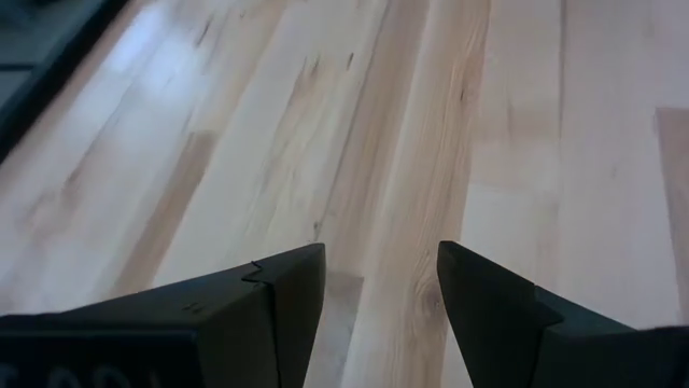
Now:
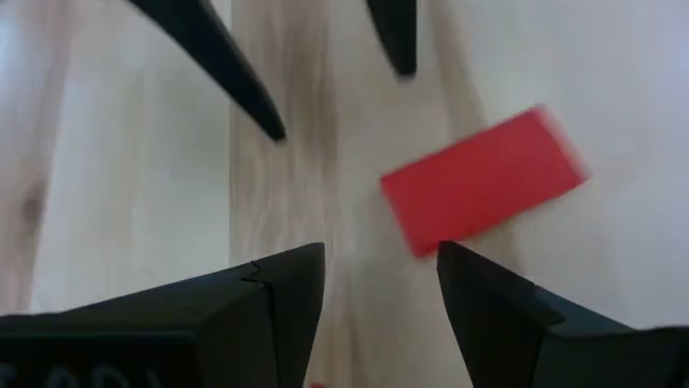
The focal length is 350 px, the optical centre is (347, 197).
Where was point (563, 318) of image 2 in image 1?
on the gripper
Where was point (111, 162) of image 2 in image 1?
[526, 271]
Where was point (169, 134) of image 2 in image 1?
[596, 262]
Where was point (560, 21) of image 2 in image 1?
out of view
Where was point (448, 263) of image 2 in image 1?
on the gripper
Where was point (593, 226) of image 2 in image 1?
out of view
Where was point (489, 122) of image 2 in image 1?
out of view
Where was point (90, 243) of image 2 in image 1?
hidden
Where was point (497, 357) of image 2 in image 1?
on the gripper
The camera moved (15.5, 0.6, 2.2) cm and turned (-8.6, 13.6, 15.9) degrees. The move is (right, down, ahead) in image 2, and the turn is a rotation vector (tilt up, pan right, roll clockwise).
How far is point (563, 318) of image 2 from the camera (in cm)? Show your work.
Same point in image 1: it moves with the camera, so can't triangulate
Depth by eye ≈ 6.0 cm
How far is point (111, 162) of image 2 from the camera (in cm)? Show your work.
Same point in image 1: (526, 271)
Lens distortion: small
Corrected for the turn = (526, 271) rotated by (8.6, -13.6, -15.9) degrees = (435, 178)
Shift in x = 435 - 111 = 324 px
Pixels from centre = 435 - 347 = 88 px
Depth = (focal length × move right - pixels from centre × move ahead) / shift = (350 × 15.5 - 88 × 2.2) / 324 = (5425 - 193.6) / 324 = 5231.4 / 324 = 16.1 cm
